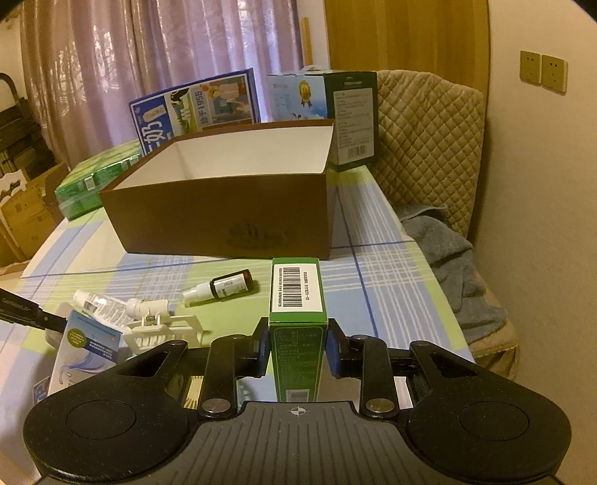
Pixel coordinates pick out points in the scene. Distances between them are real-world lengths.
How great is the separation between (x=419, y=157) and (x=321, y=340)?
0.729 metres

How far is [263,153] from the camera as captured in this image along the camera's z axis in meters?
0.520

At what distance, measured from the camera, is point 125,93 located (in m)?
1.197

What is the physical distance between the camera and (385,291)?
0.303 metres

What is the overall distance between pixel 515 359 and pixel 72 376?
0.893m

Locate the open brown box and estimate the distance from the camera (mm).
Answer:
[223,220], 336 mm

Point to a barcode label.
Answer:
(296, 291)

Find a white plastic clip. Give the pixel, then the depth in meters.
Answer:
(163, 328), 0.245 meters

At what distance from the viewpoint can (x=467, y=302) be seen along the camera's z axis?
620 mm

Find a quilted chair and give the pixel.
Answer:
(428, 141)

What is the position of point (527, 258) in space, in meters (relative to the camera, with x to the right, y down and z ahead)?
(0.649, 0.003, 0.591)

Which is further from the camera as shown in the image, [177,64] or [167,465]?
[177,64]

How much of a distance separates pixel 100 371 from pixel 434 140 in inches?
33.13

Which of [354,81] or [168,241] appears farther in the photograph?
[354,81]

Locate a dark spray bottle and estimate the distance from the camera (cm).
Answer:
[223, 287], 31.0 cm

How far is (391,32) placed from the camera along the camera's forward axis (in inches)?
20.30

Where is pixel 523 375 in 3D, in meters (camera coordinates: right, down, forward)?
(0.680, 0.356, 0.577)

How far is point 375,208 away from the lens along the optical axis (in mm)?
435

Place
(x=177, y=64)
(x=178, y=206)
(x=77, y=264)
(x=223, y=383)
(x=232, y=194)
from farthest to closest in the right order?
1. (x=177, y=64)
2. (x=77, y=264)
3. (x=178, y=206)
4. (x=232, y=194)
5. (x=223, y=383)

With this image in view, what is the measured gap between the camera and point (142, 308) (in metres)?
0.258

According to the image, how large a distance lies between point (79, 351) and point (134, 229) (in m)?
0.223

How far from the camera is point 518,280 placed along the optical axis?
63.4cm

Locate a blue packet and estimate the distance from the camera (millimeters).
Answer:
(86, 347), 209 millimeters
